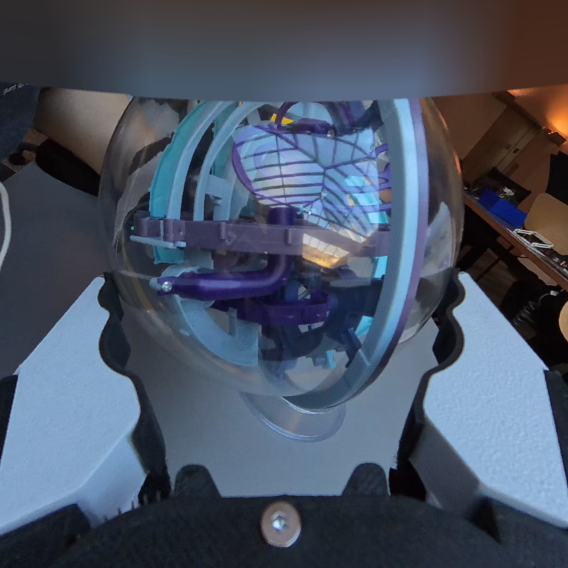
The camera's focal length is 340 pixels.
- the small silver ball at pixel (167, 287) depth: 10.5 centimeters
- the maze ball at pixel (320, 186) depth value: 9.5 centimeters
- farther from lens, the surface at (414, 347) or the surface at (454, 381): the surface at (414, 347)
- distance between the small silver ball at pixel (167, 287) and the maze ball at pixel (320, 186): 5.5 centimeters
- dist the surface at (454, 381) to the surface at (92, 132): 39.9 centimeters
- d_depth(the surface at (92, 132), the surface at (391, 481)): 6.9 centimeters
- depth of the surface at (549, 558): 4.9 centimeters
